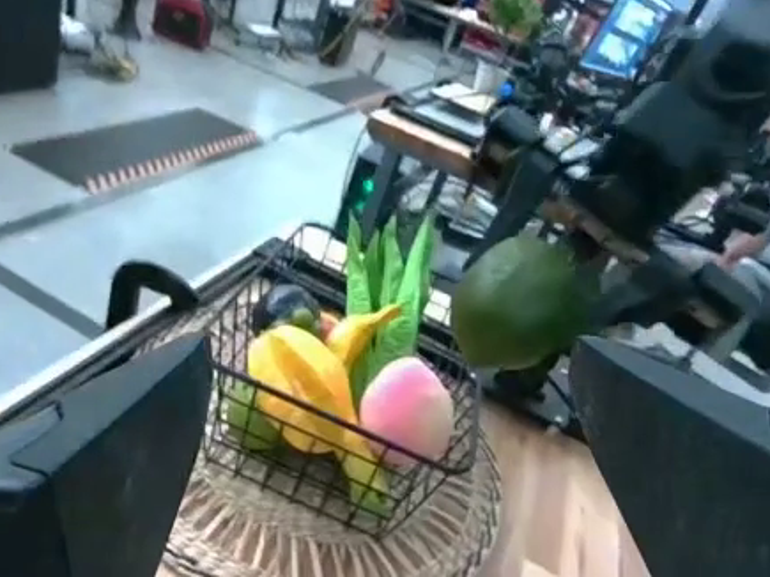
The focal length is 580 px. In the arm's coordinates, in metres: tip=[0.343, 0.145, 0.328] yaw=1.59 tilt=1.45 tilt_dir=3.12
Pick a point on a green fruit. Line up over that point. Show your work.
Green fruit: pixel (255, 432)
Where the gripper would land: below the image
Error right in the image ~ -0.006 m
Error up in the image ~ 0.273 m
Image right, in the arm's axes = (cos(yaw), sin(yaw)) = (cos(1.59), sin(1.59)) = (-0.019, 1.000)
Image up, in the arm's axes = (-sin(yaw), cos(yaw)) = (-1.000, -0.019)
Move = error right * image right + error up * image up = -0.006 * (-0.019, 1.000) + 0.273 * (-1.000, -0.019) = (-0.273, -0.011) m
New position = tip + move = (0.343, 0.145) + (-0.273, -0.011) = (0.070, 0.134) m
Length of the move = sqrt((-0.273)**2 + (-0.011)**2) = 0.273 m
Lined up before the move (within 0.02 m)? 0.273 >= 0.02, so no
